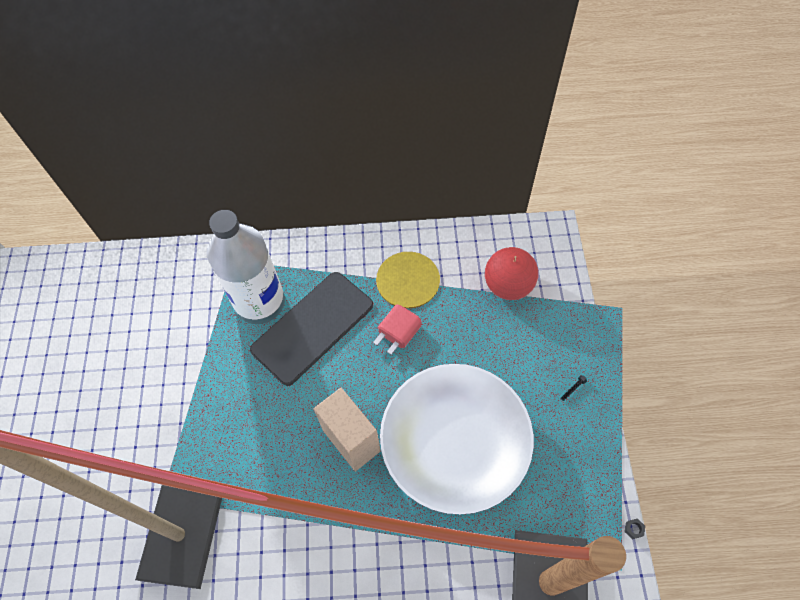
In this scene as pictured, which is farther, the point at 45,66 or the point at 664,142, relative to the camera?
the point at 664,142

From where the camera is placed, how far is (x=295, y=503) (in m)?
0.482

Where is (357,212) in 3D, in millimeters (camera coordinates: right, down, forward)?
(-83, -171, 1315)

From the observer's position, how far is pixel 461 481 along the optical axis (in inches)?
30.95

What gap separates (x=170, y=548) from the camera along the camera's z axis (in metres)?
0.749

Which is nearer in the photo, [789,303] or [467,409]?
[467,409]

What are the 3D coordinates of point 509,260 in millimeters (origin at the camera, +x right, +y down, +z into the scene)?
(139, -50, 852)

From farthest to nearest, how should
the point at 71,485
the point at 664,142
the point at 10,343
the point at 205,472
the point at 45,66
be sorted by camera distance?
the point at 664,142 → the point at 45,66 → the point at 10,343 → the point at 205,472 → the point at 71,485

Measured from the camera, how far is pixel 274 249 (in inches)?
37.21

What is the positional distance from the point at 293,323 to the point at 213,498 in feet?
0.777

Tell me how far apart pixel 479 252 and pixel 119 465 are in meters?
0.610

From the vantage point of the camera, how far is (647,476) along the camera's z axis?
1449 millimetres

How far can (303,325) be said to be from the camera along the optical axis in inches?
34.61

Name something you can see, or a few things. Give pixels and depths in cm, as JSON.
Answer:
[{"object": "bowl", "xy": [456, 439], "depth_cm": 80.9}, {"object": "coaster", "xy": [408, 279], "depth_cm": 91.2}]

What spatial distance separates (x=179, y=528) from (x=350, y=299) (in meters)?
0.344

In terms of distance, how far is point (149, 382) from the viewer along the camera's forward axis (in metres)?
0.858

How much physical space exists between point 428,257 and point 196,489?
54.4 cm

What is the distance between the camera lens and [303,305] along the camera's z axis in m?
0.893
